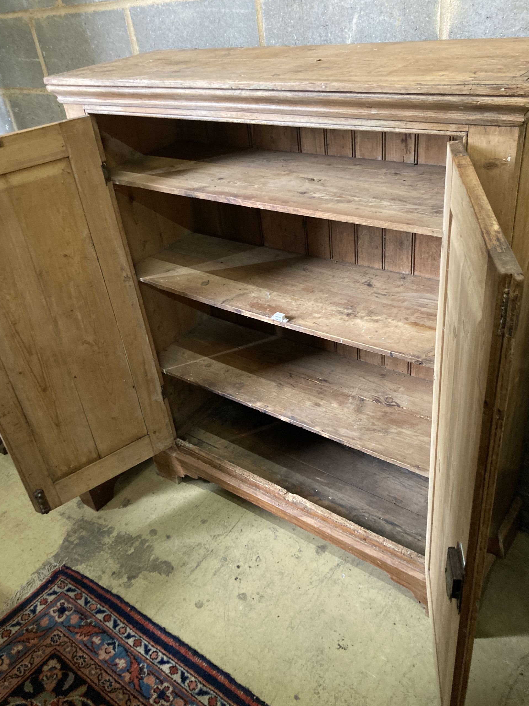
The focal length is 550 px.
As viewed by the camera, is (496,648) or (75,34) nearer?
(496,648)

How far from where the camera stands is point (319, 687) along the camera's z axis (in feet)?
4.91

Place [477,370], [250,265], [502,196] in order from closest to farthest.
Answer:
[477,370] → [502,196] → [250,265]

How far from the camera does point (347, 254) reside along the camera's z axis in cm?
169

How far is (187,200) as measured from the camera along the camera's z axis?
198 centimetres

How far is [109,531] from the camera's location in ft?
6.60

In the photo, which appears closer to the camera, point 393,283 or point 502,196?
point 502,196

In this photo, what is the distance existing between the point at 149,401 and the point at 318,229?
2.70 feet

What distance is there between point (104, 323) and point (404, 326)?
913mm

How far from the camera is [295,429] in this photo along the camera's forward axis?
2130 mm

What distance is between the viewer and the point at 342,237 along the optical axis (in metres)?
1.67

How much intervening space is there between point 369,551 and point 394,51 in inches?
52.0

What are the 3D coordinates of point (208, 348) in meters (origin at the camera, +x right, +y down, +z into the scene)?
(-0.21, -0.02, 2.04)

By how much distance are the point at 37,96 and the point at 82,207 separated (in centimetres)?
101

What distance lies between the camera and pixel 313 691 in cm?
149

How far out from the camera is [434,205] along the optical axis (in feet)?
3.74

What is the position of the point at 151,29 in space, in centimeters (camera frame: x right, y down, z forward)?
(-37, -105, 180)

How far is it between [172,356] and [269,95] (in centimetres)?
109

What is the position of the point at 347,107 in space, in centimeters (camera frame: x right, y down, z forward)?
(16, -46, 105)

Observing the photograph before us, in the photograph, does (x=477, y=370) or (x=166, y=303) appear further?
(x=166, y=303)

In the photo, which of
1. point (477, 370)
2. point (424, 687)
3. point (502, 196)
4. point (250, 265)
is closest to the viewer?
point (477, 370)

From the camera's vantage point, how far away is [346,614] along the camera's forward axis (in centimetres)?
166

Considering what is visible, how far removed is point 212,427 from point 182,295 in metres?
0.62
